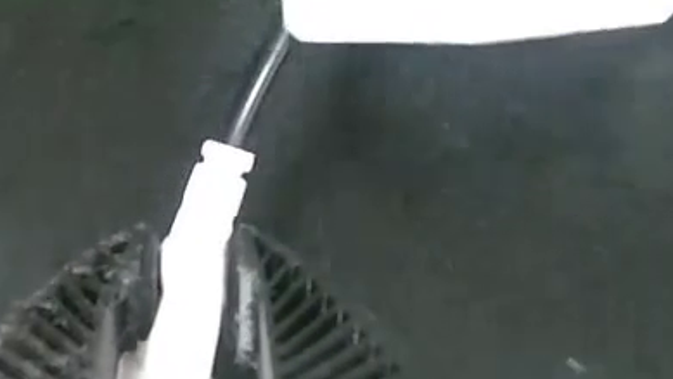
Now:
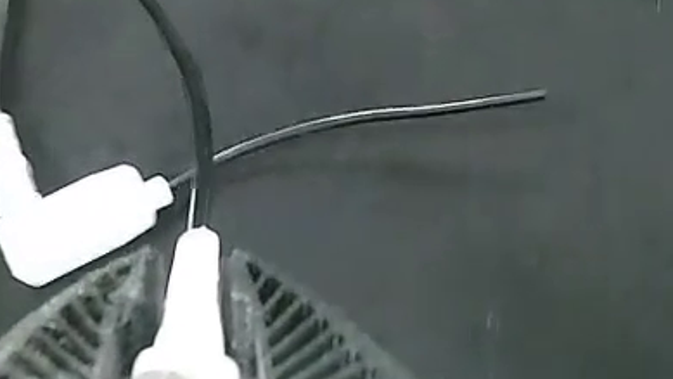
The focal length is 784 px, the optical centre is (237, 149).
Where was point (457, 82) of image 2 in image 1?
out of view
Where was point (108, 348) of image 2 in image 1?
on the gripper
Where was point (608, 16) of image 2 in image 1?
out of view
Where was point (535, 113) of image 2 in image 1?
out of view
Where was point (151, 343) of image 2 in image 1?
moved
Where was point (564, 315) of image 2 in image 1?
out of view
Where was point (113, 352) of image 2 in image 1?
on the gripper
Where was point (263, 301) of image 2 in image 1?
on the gripper
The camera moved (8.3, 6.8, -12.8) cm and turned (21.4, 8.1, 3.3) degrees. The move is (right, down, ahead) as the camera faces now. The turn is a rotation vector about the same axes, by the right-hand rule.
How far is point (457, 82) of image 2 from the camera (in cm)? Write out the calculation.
Match in image 1: out of view, so can't triangulate
Depth: about 28.4 cm
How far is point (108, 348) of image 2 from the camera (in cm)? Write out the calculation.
Match in image 1: it moves with the camera, so can't triangulate
Depth: about 10.4 cm
